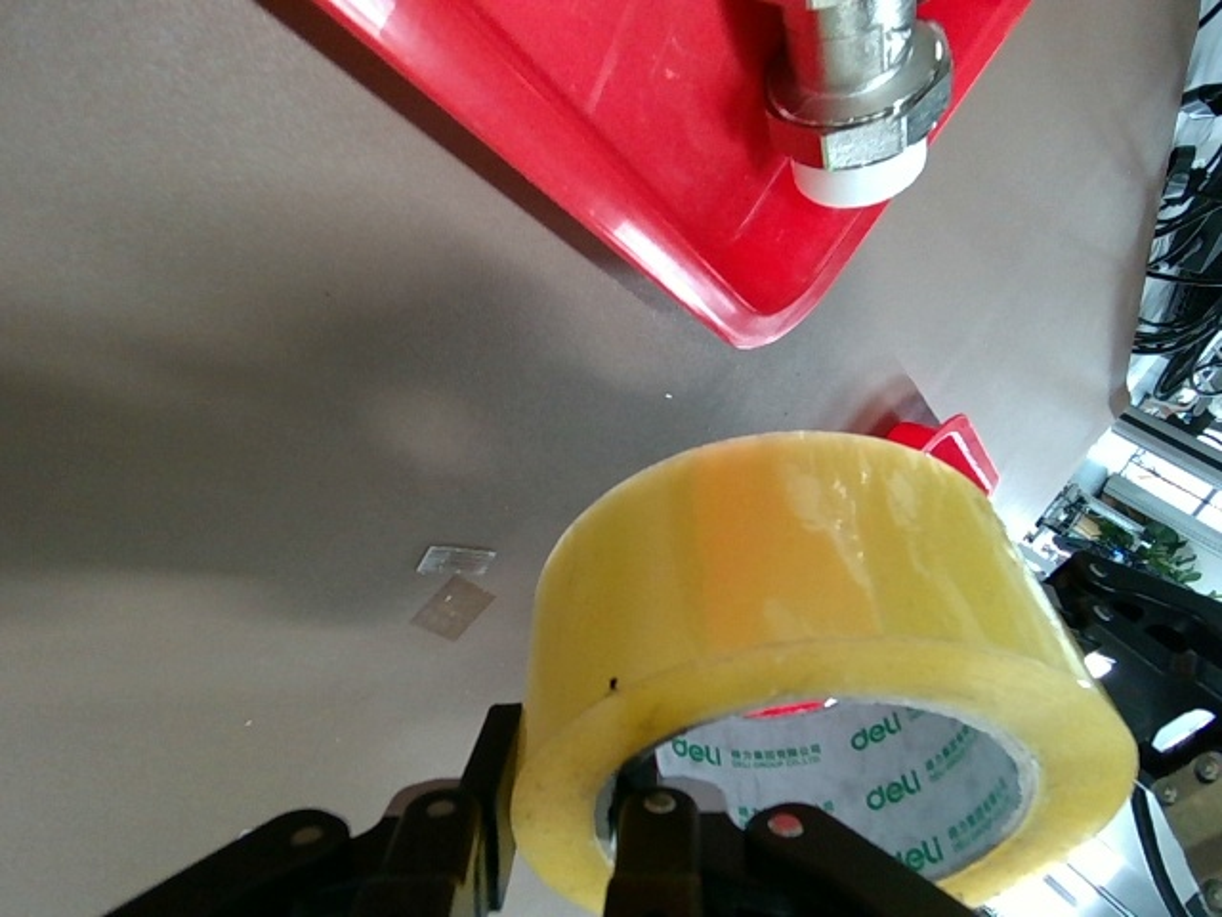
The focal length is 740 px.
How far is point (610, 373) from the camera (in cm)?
25.9
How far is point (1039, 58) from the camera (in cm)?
33.2
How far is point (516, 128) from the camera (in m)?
0.142
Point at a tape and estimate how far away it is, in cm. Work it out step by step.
Location: (829, 577)
Opposite edges: (529, 674), (1083, 666)
Span in pixels = √((1083 - 529)² + (674 - 666)²) = 554 px
Real span ≈ 8.7 cm
Depth = focal length × real span / span in pixels = 740 × 8.7 / 554 = 11.6 cm
